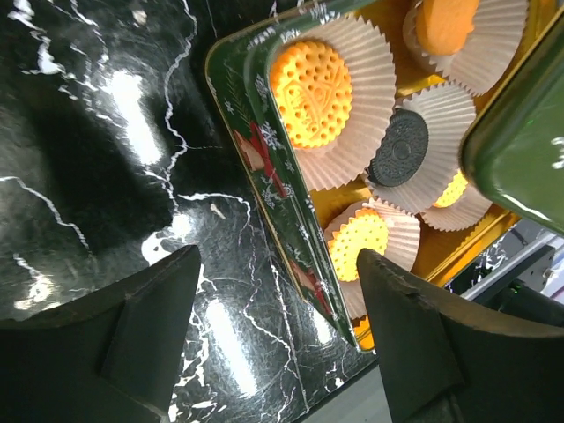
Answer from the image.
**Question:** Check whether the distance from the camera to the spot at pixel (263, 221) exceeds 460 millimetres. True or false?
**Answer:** False.

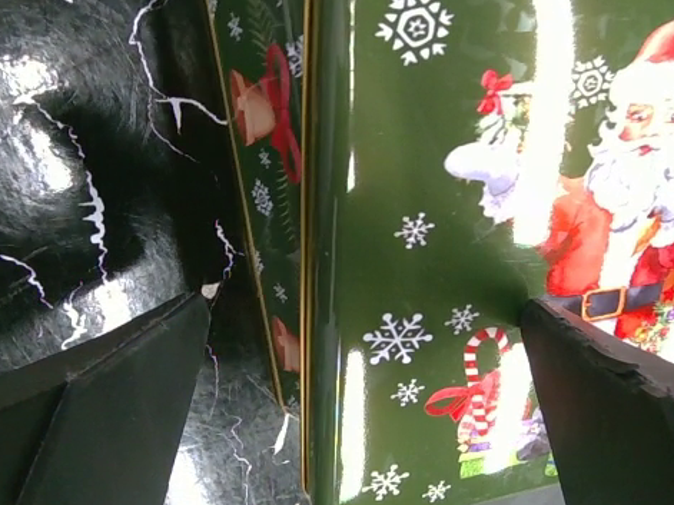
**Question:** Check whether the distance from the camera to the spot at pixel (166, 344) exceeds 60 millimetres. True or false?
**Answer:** True.

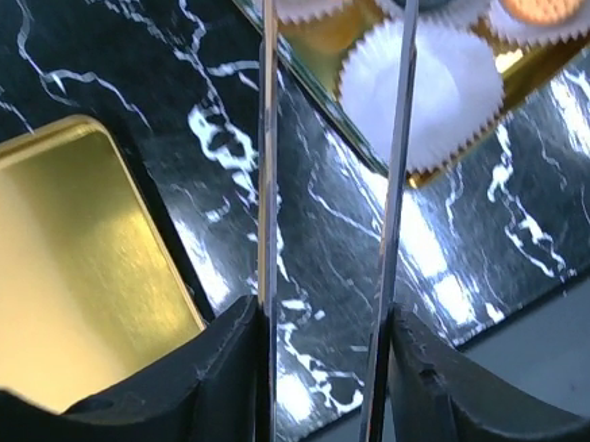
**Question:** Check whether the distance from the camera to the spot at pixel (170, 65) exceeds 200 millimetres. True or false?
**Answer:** True.

